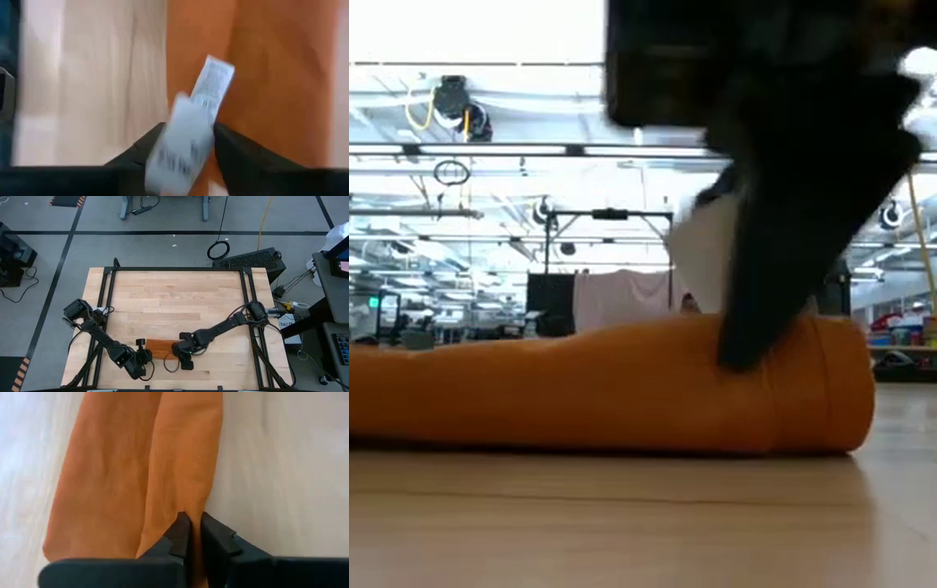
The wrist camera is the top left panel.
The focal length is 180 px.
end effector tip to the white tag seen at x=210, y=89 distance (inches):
1.0
